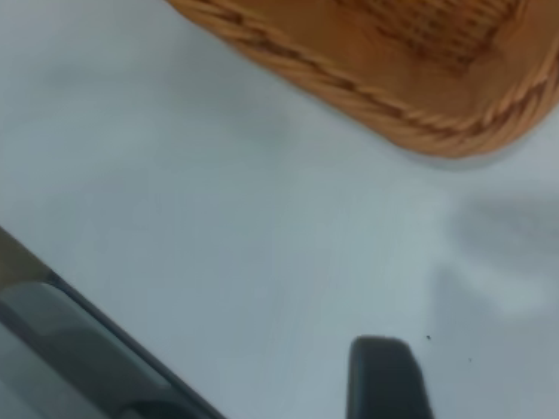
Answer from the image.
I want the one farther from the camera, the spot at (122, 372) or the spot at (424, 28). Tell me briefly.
The spot at (122, 372) is farther.
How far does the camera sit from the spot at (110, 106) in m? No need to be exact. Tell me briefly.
It's 0.42 m away.
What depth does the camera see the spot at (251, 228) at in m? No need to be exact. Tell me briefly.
0.41 m.
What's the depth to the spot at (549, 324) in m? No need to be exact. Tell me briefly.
Maybe 0.38 m.
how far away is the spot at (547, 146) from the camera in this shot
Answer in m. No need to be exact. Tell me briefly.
Its depth is about 0.38 m.
